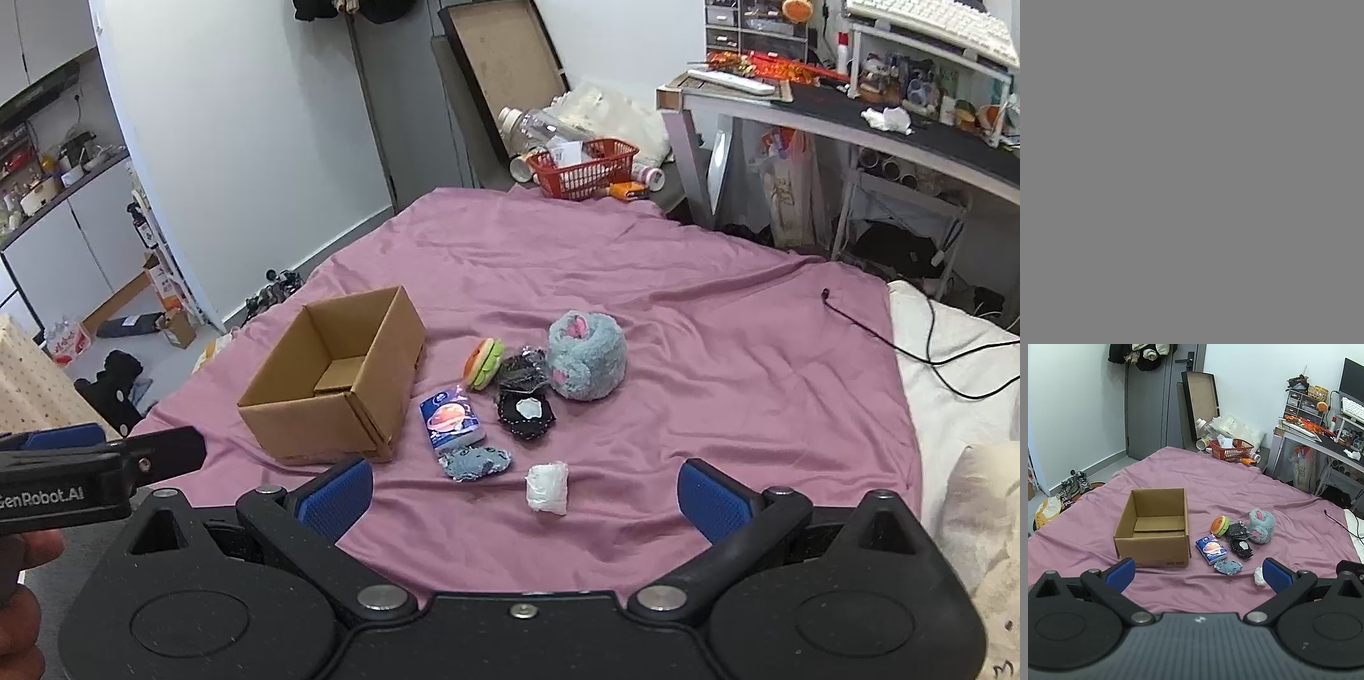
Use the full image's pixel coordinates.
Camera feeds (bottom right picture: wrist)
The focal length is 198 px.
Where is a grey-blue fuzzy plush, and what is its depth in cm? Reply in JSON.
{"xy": [1261, 526], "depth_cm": 48.9}
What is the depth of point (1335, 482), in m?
1.097
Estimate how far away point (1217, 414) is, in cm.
125.8
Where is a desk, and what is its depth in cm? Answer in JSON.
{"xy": [1333, 446], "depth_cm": 69.4}
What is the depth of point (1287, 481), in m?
1.218
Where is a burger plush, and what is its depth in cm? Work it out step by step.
Pixel: (1219, 524)
Endpoints: (1213, 535), (1226, 516)
Size in the image = sqrt((1226 - 1213)^2 + (535 - 516)^2) = 23 px
Real size: about 6.0 cm
Depth = focal length * real size / size in the image = 198 * 6.0 / 23 = 51.7 cm
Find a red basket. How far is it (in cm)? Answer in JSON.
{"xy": [1231, 448], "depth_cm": 88.1}
